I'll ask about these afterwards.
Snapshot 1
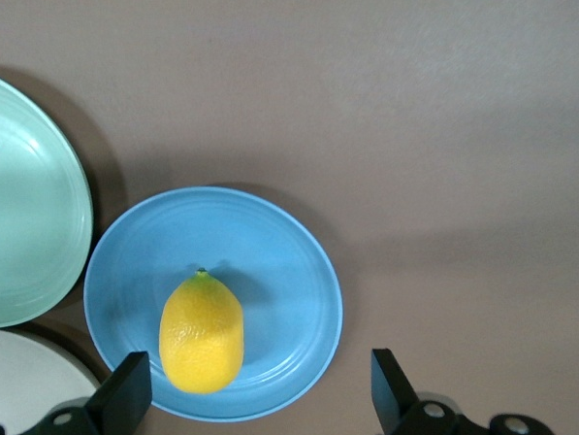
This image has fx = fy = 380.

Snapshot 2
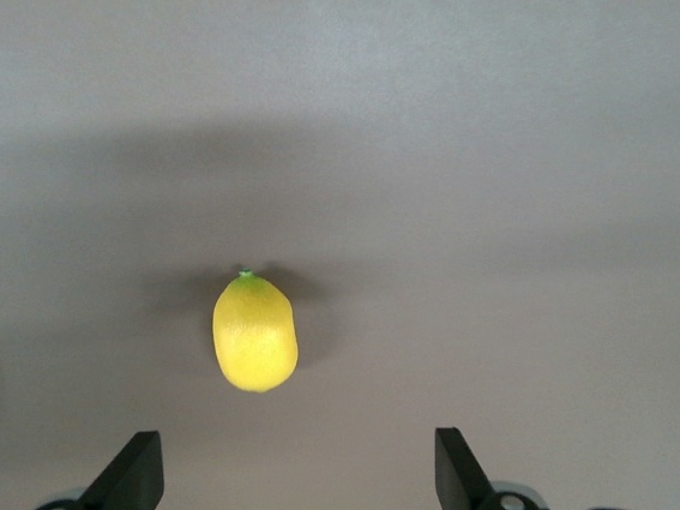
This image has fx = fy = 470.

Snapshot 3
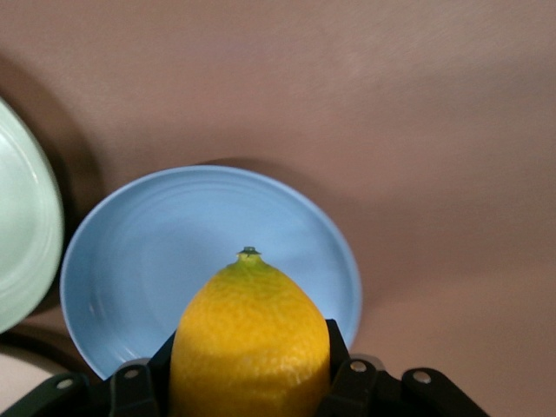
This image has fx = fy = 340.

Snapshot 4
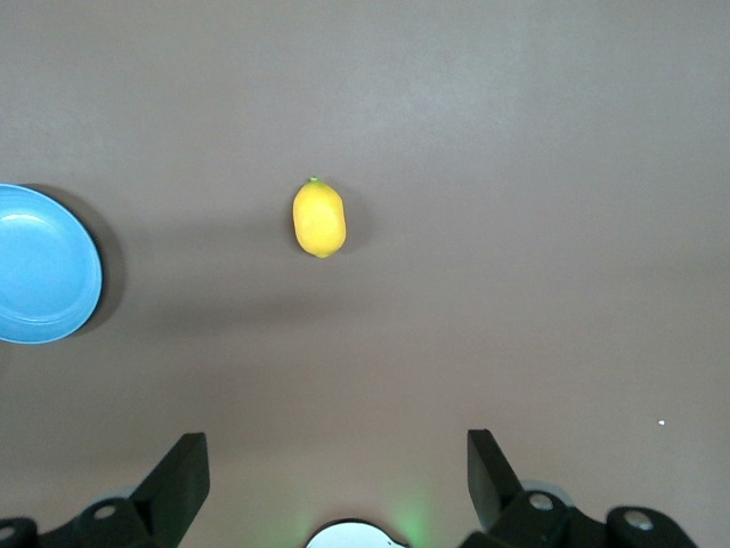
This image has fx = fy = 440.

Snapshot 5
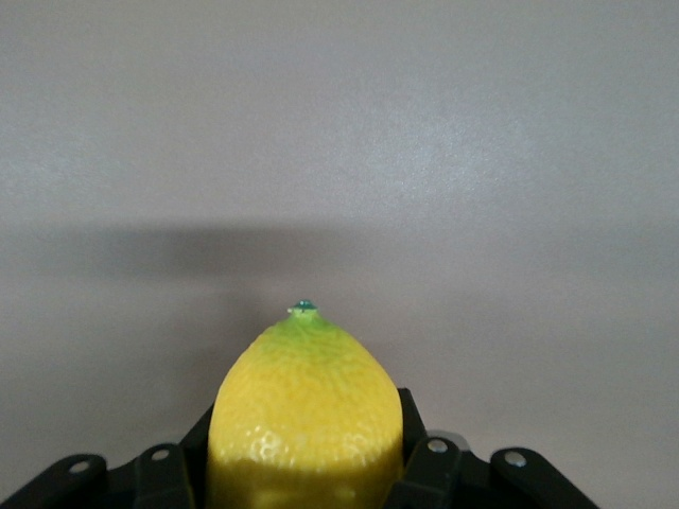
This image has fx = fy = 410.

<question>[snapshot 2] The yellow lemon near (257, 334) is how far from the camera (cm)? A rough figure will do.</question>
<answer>Maybe 31 cm.</answer>
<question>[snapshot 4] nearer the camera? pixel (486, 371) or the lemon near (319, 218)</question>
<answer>Should be the lemon near (319, 218).</answer>
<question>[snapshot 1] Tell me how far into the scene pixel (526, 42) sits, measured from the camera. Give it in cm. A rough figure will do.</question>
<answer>26 cm.</answer>
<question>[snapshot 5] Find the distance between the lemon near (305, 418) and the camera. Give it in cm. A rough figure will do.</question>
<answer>Roughly 10 cm from the viewpoint.</answer>
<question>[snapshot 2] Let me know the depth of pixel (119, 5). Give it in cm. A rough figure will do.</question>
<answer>Looks like 30 cm.</answer>
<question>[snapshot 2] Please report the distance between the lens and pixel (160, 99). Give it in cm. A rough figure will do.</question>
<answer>It's roughly 31 cm from the lens.</answer>
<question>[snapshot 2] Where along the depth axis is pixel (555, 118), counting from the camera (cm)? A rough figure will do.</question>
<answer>Somewhere near 34 cm.</answer>
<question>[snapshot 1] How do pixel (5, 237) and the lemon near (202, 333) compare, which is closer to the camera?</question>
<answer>It's the lemon near (202, 333).</answer>
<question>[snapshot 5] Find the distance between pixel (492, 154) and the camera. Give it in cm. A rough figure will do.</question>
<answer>I'd say 23 cm.</answer>
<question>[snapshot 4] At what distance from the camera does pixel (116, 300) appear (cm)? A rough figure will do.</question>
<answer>57 cm.</answer>
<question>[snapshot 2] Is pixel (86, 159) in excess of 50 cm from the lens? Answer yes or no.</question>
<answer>no</answer>
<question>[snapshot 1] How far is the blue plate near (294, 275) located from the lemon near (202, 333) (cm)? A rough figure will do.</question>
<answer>I'd say 8 cm.</answer>
